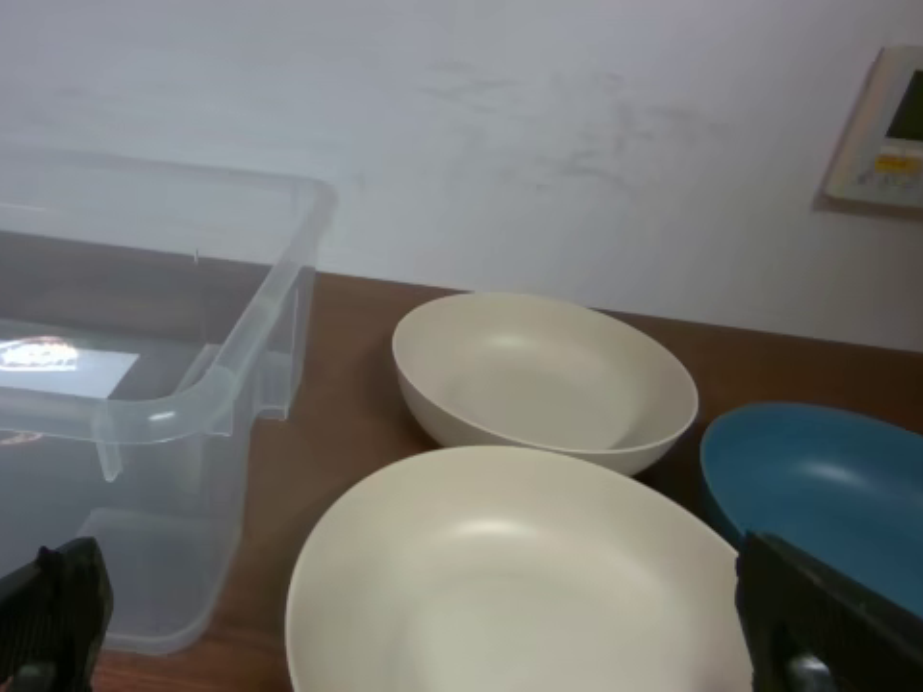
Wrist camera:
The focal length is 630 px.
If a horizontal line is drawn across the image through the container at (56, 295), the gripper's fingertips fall below it.
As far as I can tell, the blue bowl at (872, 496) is 0.375 metres from the camera.
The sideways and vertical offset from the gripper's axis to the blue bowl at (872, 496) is 0.280 metres to the right and 0.169 metres down.
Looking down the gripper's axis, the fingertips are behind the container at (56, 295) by 0.355 metres.
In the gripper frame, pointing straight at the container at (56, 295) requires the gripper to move down.
